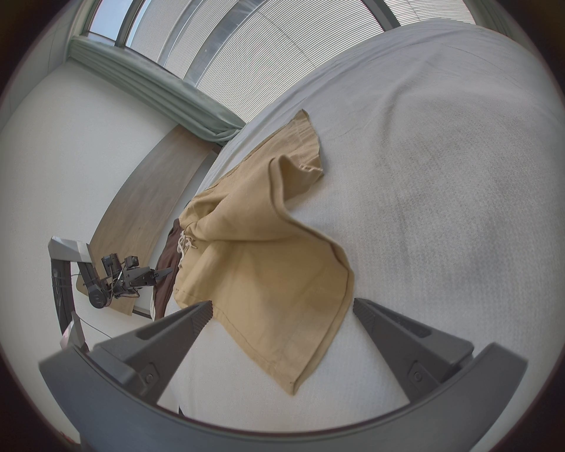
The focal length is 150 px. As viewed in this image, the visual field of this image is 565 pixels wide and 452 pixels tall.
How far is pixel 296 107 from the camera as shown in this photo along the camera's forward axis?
1.123 feet

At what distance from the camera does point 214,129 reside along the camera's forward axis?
1078 mm

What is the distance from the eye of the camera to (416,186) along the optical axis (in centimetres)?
7.7

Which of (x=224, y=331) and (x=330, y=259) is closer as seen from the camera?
(x=330, y=259)

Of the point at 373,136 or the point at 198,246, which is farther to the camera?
the point at 198,246

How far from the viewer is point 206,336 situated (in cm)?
16.6

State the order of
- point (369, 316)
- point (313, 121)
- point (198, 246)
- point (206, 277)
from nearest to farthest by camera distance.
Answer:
point (369, 316) < point (206, 277) < point (313, 121) < point (198, 246)

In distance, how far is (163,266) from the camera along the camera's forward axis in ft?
1.493

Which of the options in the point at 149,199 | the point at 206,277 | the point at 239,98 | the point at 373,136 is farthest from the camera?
the point at 239,98

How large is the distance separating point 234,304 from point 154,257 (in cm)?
95.1

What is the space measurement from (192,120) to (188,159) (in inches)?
13.00

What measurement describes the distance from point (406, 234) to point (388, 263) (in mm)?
20

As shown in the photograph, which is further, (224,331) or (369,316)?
(224,331)

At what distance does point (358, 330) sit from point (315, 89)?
52.9 cm

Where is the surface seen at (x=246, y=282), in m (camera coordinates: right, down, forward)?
(-0.039, 0.060, 0.157)

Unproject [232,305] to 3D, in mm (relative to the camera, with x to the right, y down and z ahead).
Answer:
(-56, 89, 155)

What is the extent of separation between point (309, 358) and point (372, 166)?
0.150 meters

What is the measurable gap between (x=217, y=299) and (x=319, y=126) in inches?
11.32

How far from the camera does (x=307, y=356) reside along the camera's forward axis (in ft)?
0.263

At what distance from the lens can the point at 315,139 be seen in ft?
0.571

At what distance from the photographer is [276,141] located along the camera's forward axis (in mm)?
269

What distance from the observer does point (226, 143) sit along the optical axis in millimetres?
1191

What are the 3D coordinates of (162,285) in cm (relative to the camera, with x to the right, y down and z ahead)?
(-43.2, 21.2, 44.2)
